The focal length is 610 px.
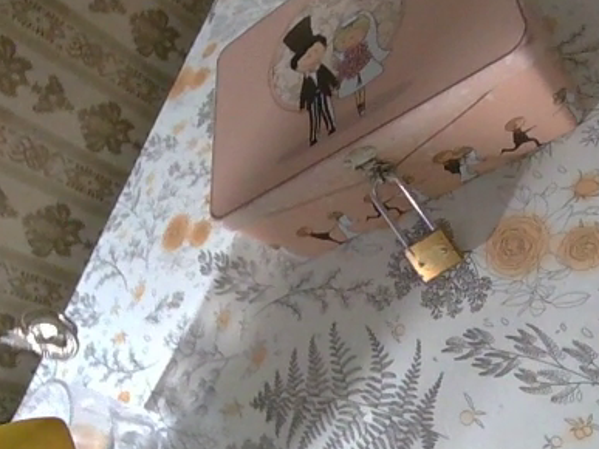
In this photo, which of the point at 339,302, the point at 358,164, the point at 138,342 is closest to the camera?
the point at 358,164

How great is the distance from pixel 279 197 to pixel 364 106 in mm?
81

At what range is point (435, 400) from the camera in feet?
1.14

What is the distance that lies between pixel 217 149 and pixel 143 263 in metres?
0.22

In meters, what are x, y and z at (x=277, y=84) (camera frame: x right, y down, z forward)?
(-0.014, -0.100, 0.436)

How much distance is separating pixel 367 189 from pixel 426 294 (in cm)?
7.8

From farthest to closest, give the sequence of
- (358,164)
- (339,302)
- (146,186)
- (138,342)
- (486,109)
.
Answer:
(146,186) → (138,342) → (339,302) → (358,164) → (486,109)

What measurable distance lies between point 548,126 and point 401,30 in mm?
108

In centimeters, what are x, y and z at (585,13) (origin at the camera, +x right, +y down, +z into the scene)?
(19.2, -14.2, 38.3)

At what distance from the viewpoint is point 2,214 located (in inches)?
28.51

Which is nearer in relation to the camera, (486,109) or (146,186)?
(486,109)

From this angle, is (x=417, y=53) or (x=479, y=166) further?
(x=479, y=166)

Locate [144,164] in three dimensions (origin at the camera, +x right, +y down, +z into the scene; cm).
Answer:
(-17.4, -6.8, 71.3)

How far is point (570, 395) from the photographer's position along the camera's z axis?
29.7 cm

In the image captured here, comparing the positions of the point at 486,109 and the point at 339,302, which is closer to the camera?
the point at 486,109

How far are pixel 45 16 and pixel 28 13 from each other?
0.02m

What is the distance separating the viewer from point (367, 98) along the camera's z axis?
14.36 inches

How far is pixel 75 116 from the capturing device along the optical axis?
0.76 metres

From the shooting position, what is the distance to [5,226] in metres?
0.73

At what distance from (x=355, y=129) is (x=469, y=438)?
7.42 inches

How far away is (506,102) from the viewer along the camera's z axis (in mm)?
330

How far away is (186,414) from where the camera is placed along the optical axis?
49.2cm

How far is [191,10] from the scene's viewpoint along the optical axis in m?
0.85
